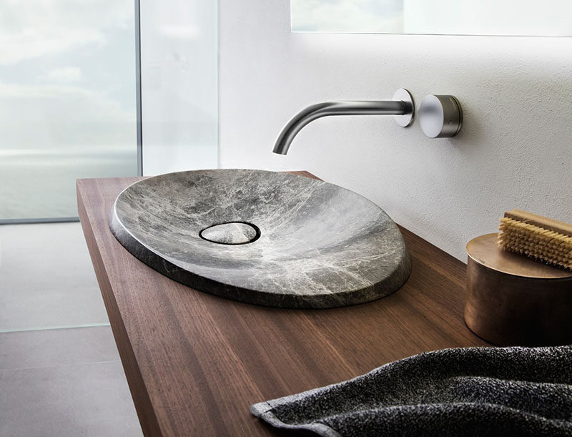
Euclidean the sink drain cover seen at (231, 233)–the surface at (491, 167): 34.7cm.
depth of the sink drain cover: 119.6cm.
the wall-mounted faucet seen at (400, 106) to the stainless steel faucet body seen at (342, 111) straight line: 9.2cm.
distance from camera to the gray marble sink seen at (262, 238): 120.0cm.
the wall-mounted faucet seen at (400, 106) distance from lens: 117.1cm.
